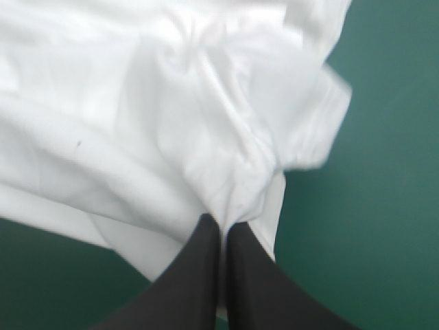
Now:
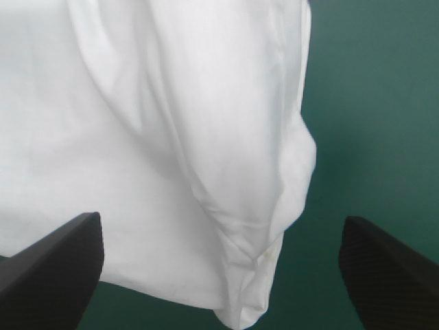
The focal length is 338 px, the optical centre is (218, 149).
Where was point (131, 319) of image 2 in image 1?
out of view
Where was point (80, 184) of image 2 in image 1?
out of view
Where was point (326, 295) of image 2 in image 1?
out of view
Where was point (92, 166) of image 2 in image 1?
out of view
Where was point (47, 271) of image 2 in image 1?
on the gripper
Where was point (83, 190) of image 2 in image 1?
out of view
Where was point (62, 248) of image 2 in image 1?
on the gripper
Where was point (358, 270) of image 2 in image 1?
on the gripper
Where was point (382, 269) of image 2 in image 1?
on the gripper
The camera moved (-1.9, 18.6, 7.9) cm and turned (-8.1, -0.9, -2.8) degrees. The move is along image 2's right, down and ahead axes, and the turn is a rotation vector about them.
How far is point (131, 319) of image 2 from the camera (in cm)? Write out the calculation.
Match in image 1: out of view, so can't triangulate
Estimated depth ≈ 22.9 cm
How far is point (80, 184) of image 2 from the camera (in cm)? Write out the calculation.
Match in image 1: out of view, so can't triangulate
Estimated depth ≈ 20.6 cm
